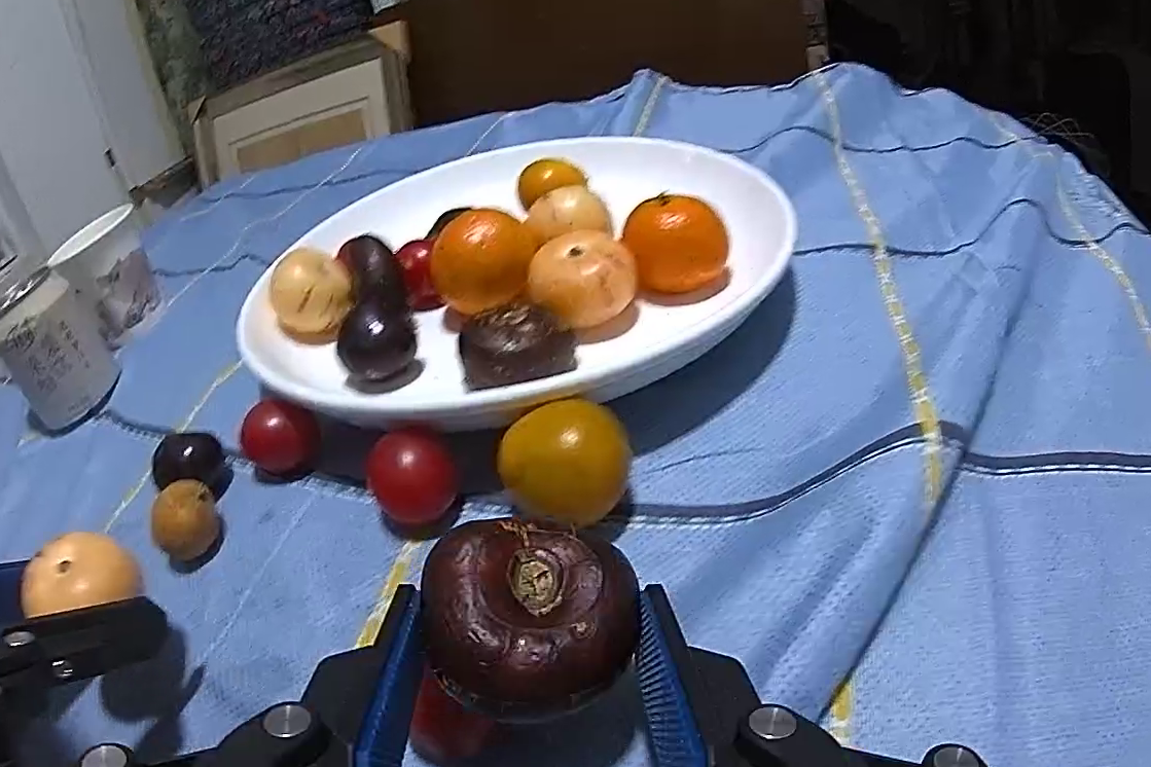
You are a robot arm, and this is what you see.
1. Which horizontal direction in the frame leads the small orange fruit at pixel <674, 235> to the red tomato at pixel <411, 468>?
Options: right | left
left
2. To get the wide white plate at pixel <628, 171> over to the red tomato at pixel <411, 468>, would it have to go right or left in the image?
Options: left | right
left
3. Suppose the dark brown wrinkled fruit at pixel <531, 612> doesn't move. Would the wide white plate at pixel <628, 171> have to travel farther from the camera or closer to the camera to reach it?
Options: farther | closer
closer
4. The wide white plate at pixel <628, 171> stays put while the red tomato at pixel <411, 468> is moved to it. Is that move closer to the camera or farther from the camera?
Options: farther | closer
farther
